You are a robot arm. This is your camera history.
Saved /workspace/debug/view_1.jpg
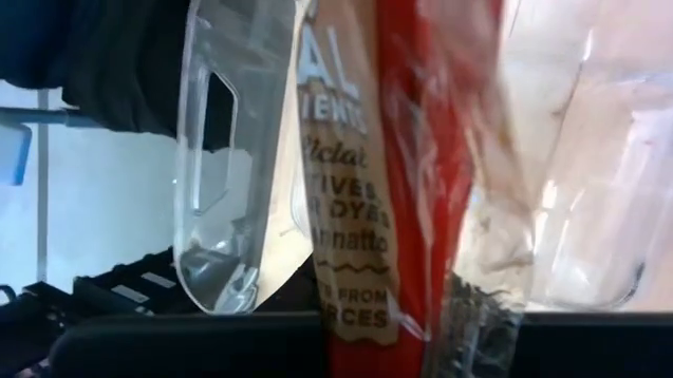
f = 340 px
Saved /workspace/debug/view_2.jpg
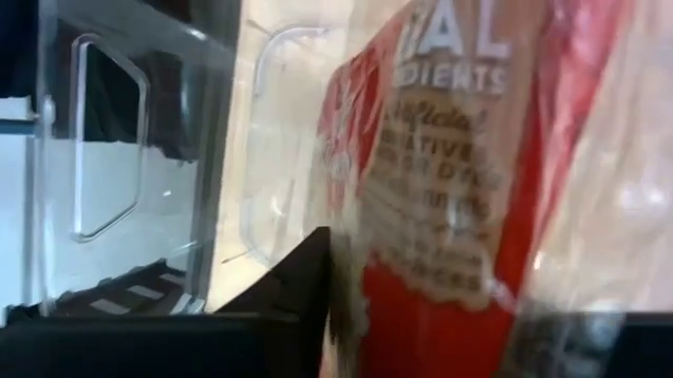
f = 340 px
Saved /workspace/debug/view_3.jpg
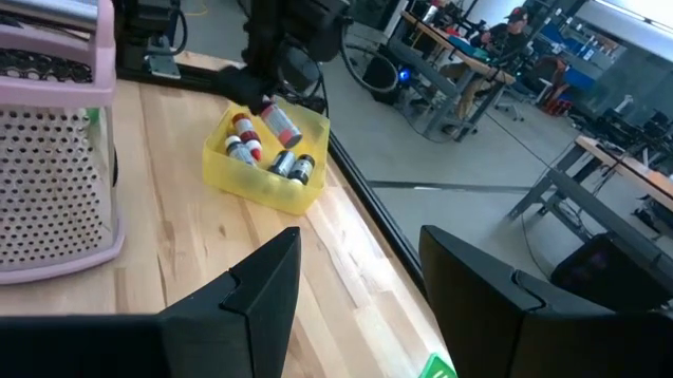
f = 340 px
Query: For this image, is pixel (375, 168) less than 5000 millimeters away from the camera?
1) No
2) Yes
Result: 2
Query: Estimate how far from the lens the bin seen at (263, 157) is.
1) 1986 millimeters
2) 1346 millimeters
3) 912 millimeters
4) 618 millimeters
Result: 4
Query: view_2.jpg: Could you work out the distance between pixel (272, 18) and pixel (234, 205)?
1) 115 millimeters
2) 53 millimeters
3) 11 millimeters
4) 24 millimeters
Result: 1
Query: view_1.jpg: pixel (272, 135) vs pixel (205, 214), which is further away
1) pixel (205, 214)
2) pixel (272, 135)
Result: 2
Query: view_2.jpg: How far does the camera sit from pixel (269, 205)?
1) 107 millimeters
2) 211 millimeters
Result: 2
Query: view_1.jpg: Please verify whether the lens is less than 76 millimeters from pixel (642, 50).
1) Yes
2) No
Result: 2
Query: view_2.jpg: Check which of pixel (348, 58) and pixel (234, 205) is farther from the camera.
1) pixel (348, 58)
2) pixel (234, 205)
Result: 2
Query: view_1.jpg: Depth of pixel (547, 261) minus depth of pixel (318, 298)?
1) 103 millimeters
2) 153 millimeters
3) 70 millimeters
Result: 2
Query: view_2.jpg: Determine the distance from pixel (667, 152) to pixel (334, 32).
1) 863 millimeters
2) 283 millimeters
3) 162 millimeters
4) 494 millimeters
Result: 3
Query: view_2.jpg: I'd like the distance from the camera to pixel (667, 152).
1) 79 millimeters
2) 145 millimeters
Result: 2
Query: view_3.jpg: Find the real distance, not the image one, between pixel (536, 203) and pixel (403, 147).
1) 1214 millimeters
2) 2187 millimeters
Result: 1
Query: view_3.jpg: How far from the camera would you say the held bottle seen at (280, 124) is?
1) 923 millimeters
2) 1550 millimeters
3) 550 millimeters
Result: 3
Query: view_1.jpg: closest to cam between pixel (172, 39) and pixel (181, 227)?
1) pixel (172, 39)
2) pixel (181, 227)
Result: 2
